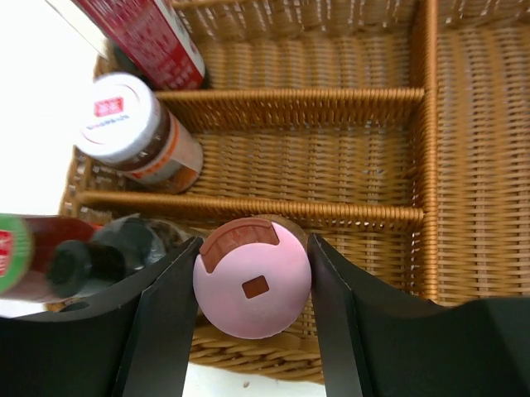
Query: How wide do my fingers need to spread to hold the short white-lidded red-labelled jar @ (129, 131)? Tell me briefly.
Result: It's about 2 inches across.
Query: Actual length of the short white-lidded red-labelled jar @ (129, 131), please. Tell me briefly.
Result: around 4 inches
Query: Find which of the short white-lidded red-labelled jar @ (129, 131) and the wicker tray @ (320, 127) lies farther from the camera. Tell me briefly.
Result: The wicker tray is the farther one.
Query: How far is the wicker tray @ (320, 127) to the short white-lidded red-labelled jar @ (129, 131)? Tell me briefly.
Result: That's roughly 6 inches.
